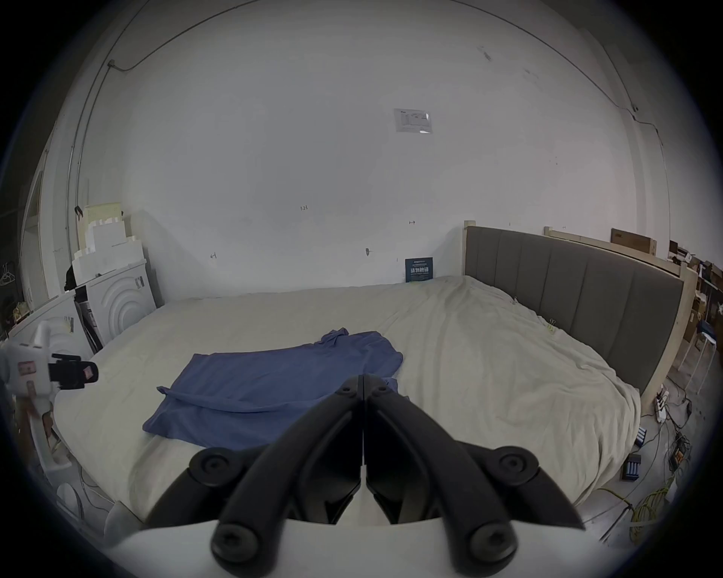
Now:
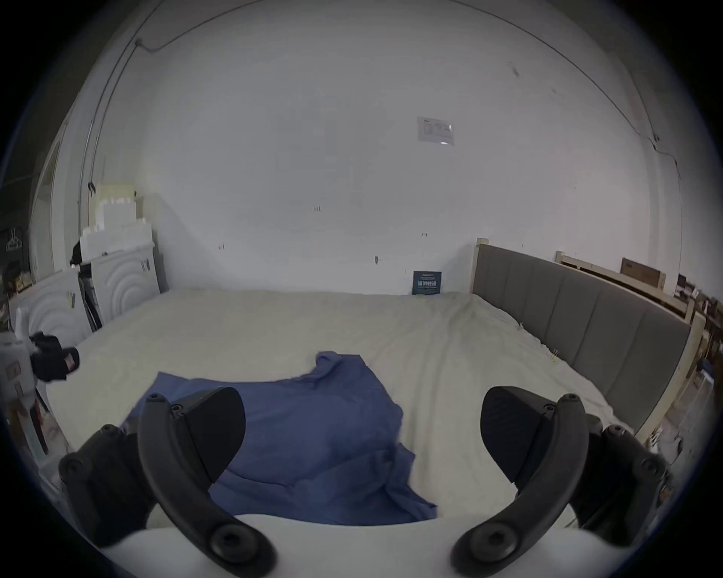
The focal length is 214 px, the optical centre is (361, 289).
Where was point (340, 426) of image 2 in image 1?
hidden
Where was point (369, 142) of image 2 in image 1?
[350, 138]
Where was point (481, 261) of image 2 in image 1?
[470, 243]
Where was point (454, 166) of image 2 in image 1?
[435, 153]
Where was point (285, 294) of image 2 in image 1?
[281, 295]
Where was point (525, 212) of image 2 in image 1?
[509, 191]
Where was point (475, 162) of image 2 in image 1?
[455, 147]
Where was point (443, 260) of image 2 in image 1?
[433, 246]
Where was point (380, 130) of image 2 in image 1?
[358, 125]
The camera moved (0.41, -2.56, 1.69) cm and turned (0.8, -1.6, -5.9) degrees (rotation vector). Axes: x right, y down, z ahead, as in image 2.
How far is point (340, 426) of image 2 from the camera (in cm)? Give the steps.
Same point in image 1: hidden, so can't triangulate
Depth by eye ≈ 37.3 cm
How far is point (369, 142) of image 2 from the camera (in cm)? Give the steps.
Same point in image 1: (350, 138)
Lens distortion: too large to triangulate
Depth by eye ≈ 101.3 cm
